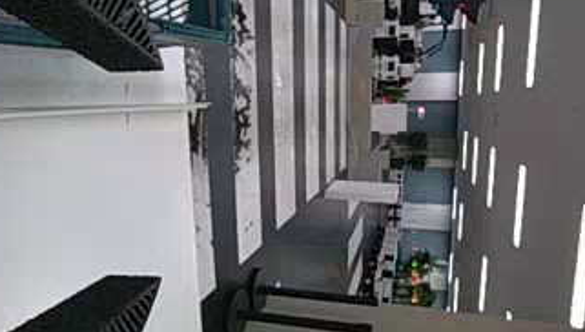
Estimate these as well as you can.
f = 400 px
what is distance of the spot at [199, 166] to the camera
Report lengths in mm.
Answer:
About 2115 mm.
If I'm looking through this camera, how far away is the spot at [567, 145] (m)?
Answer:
About 4.143 m.
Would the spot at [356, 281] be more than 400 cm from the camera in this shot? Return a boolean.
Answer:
True
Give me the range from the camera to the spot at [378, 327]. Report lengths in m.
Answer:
About 2.740 m.
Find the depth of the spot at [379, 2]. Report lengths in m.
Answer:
About 6.277 m.
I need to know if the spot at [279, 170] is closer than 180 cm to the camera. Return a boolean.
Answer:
False
